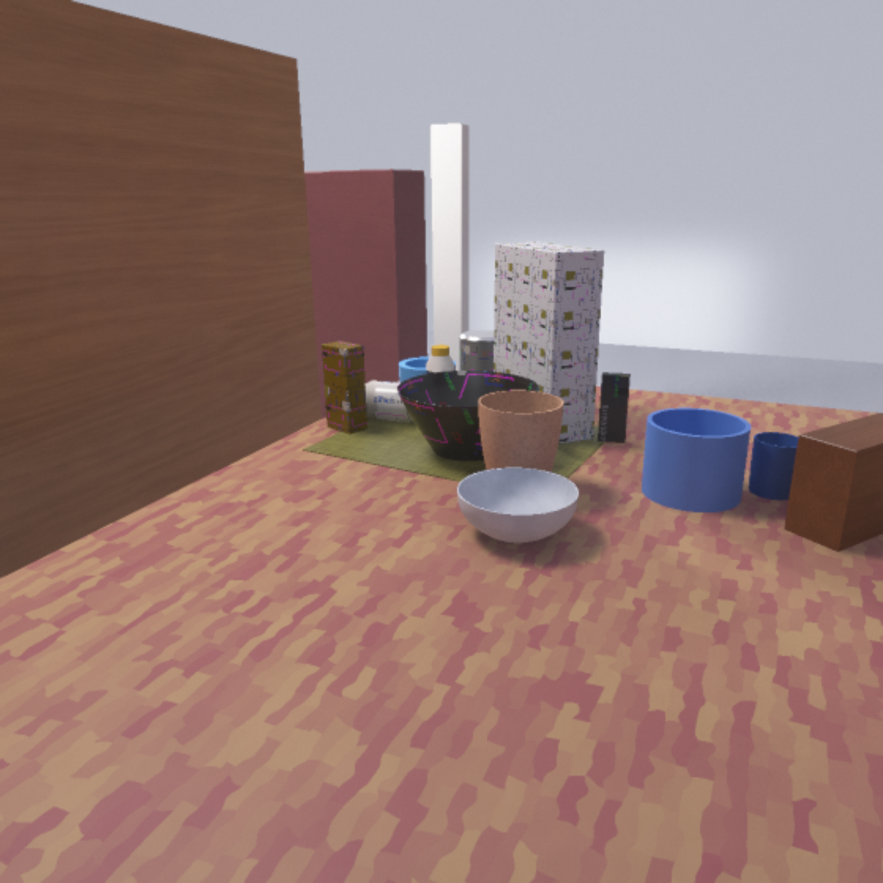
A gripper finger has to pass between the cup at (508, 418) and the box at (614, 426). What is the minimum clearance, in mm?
155
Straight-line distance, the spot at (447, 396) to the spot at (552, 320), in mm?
186
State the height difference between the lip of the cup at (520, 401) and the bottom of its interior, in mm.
98
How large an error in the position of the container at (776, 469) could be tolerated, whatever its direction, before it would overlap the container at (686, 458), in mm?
13
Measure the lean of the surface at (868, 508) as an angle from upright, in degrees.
0
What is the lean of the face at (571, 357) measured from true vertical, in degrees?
0
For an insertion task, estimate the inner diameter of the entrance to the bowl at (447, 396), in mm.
183
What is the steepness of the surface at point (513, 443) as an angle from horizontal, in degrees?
84
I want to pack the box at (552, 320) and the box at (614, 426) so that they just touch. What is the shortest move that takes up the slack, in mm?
7
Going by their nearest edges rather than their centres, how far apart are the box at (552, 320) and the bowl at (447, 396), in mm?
14
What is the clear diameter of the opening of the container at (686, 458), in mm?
98
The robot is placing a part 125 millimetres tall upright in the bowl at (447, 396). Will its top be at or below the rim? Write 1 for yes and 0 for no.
0
